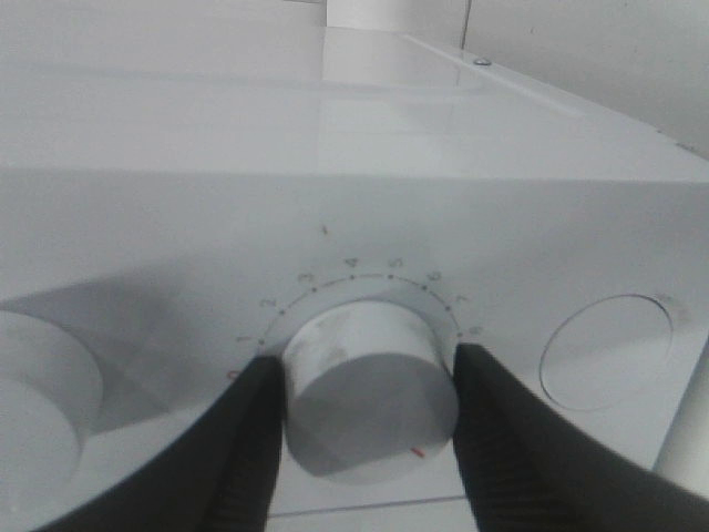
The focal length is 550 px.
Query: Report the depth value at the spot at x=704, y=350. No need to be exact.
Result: ~16 centimeters.
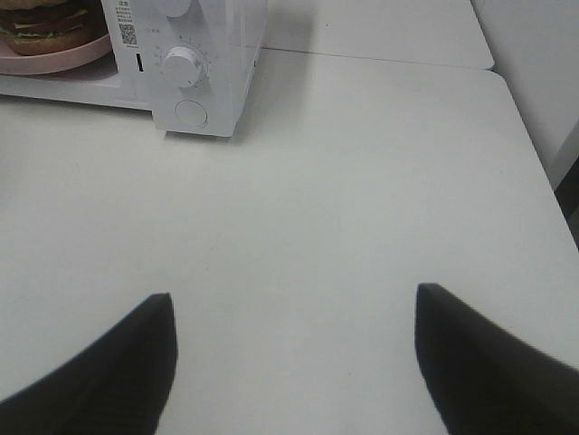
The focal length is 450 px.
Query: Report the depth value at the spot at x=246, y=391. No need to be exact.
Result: ~35 centimeters.
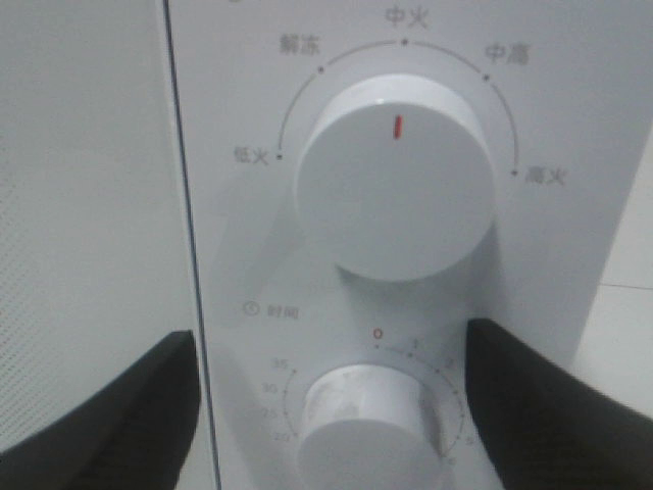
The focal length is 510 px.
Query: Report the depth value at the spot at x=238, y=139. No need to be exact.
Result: ~11 centimeters.
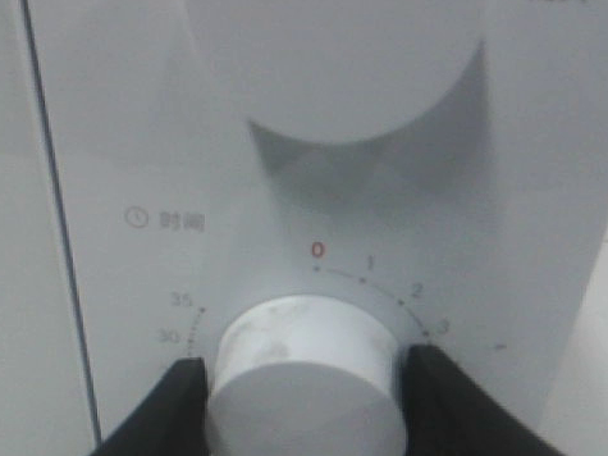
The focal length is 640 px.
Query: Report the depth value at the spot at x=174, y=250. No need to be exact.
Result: ~12 centimeters.
